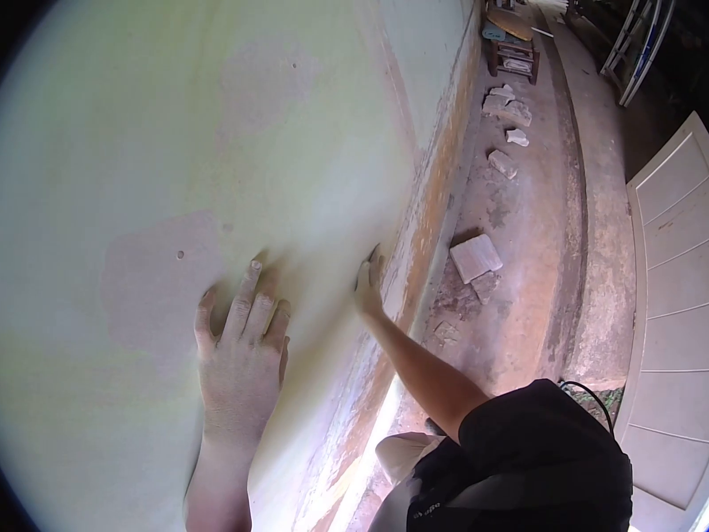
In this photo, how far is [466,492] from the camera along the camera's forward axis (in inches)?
8.00

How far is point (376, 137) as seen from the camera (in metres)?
0.465

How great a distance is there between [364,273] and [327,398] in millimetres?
300

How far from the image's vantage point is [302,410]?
475 millimetres

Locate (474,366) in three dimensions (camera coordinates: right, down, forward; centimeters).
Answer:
(60.8, 51.2, 123.0)

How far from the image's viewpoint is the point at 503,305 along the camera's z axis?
1.255 meters

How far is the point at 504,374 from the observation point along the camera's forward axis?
116.4cm

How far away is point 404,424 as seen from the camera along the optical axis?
1234 mm

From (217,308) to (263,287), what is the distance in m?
0.055

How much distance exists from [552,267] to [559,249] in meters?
0.149

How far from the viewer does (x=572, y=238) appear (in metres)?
1.283

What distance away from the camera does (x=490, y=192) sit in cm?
147.5

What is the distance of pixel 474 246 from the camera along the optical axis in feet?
4.319

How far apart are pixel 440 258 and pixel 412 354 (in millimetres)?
1074

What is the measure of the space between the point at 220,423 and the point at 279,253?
197mm

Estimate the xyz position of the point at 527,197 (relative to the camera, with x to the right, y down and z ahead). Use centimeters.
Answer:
(106.8, -44.1, 140.8)

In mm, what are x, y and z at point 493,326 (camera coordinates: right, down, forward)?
(708, 307, 1244)

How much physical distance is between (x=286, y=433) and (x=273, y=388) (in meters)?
0.280
